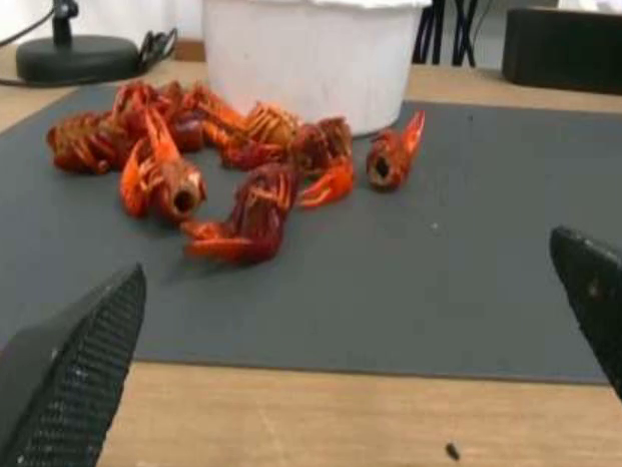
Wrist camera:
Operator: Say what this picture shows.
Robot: A robot's dark gripper fingers frame a tabletop where several red crayfish pieces lie on a mat in front of a container.
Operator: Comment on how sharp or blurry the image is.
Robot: The image is somewhat soft and low in resolution, though the main objects are still easy to make out.
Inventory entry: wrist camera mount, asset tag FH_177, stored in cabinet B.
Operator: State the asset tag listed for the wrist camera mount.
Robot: The asset tag is FH_177.
Operator: Estimate the distance that separates the point at (207, 255) and the mat @ (346, 259).
Robot: Approx. 7.3 cm.
Operator: Which sits in front relative to the camera, the point at (175, 431) or the point at (207, 255)?
Robot: The point at (175, 431).
Operator: How far is the point at (539, 391) from where the picture was taken?
Robot: Approx. 19.2 cm.
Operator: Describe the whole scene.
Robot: A dark gray mat lies on a light wooden table, with a group of reddish-orange crayfish pieces toward the left and a white bucket-like container behind them. Black textured gripper fingers reach in from the left and right edges. A black round base with a cable and a dark box-like object sit in the background.
